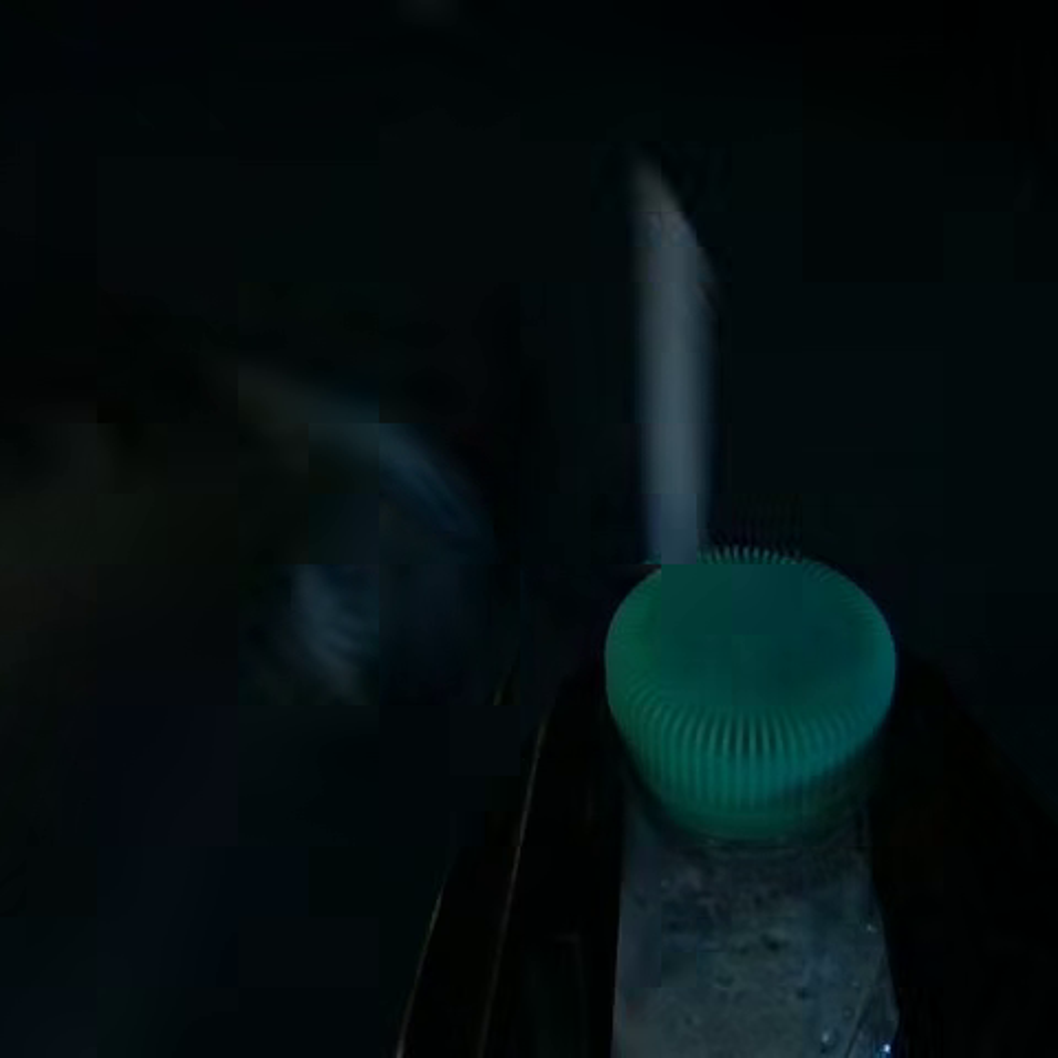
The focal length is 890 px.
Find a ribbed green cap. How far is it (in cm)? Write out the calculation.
Location: (752, 660)
Edges: (609, 695), (891, 695)
Size in pixels = 891 - 609 = 282 px
Real size ≈ 2.4 cm
Depth = focal length * real size / size in pixels = 890 * 2.4 / 282 = 7.6 cm
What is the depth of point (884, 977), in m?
0.083
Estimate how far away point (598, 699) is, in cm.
8.7
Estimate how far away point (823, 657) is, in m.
0.077
